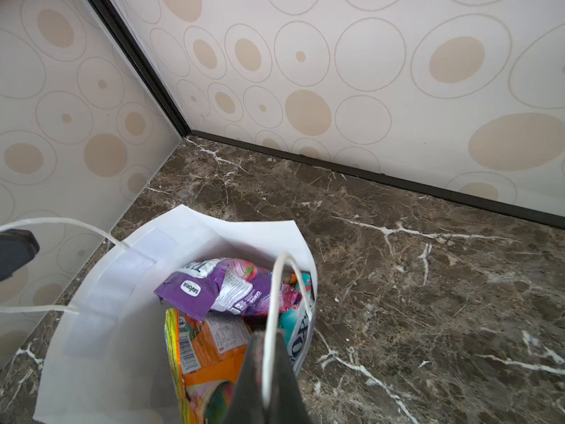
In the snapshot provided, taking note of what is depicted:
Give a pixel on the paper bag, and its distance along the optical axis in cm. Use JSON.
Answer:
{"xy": [104, 349], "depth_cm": 21.8}

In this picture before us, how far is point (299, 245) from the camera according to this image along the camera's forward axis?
198 millimetres

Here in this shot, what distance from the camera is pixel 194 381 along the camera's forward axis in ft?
0.664

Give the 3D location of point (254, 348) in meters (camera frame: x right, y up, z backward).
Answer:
(-0.010, -0.044, -0.082)

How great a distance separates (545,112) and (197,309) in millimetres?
480

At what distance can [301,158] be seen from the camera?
23.26 inches

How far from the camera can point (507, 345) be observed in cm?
34.2

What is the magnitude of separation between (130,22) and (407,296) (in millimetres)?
763

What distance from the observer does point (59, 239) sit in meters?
0.539

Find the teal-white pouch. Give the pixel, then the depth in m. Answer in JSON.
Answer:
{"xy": [299, 340], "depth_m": 0.227}

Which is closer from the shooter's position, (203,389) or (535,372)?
(203,389)

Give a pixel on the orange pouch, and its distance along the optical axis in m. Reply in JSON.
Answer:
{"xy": [215, 349], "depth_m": 0.229}

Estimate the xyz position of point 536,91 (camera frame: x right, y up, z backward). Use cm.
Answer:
(31.7, 14.1, -32.0)

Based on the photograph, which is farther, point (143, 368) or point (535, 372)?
point (535, 372)

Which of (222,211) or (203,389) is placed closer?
(203,389)

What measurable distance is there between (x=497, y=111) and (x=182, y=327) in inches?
18.96

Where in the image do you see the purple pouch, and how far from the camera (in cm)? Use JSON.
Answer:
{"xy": [222, 290], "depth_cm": 22.3}

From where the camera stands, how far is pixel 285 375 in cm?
7.2

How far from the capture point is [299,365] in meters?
0.204

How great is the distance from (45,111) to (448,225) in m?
0.808

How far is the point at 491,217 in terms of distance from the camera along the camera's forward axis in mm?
430
